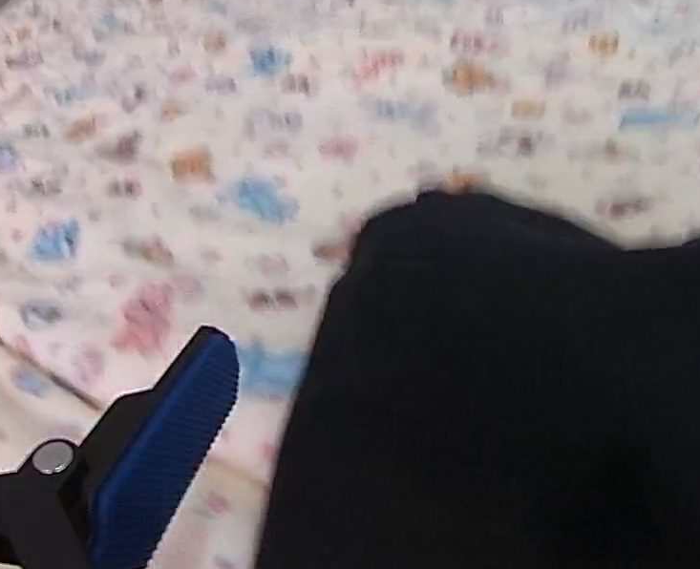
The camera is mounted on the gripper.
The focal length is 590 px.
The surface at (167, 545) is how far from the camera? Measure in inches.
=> 7.0 inches
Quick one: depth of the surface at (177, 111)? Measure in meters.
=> 0.414 meters
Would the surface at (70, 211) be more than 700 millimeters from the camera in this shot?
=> No
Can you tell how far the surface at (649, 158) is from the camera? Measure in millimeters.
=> 298 millimeters
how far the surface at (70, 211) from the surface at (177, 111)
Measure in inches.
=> 4.8 inches
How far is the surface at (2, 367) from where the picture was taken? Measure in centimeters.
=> 25.6 centimeters
